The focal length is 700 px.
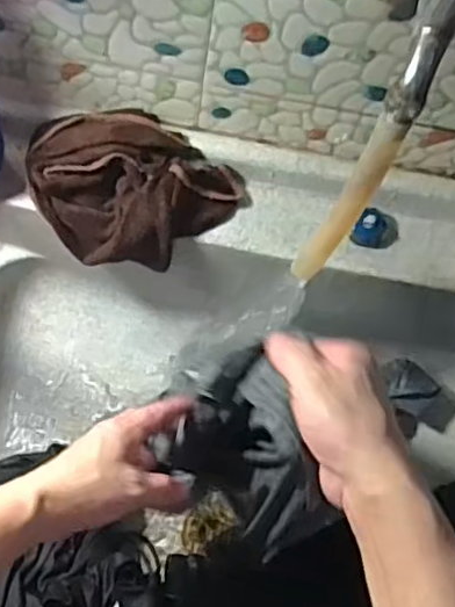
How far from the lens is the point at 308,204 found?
0.649 metres

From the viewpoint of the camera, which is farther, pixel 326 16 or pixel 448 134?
pixel 448 134

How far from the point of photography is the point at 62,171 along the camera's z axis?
0.593 meters

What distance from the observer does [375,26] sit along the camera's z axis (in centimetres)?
51.0

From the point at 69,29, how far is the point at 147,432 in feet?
1.024

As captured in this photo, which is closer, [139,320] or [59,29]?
[59,29]

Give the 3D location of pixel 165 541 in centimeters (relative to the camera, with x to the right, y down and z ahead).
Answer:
(-6.4, 24.6, 70.6)

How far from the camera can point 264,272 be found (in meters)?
0.642

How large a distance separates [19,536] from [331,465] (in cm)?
19.2

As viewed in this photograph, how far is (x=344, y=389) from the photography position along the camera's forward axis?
0.407m

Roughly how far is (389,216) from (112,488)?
0.356m

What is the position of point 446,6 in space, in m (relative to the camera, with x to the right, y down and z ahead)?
(0.116, -0.159, 0.418)

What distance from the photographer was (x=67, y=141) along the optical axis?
59.3 centimetres

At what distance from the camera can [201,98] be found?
60.1 cm

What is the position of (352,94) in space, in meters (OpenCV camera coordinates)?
(0.092, -0.157, 0.572)

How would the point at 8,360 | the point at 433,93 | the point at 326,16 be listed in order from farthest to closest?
1. the point at 8,360
2. the point at 433,93
3. the point at 326,16

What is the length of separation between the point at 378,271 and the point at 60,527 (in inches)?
13.89

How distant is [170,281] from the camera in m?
0.734

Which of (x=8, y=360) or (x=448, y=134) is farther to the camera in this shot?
(x=8, y=360)

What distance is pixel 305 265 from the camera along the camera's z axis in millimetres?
575

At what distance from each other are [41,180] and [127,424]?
23.8cm

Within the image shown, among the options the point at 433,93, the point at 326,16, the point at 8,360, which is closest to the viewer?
the point at 326,16

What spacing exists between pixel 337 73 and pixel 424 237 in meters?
0.171
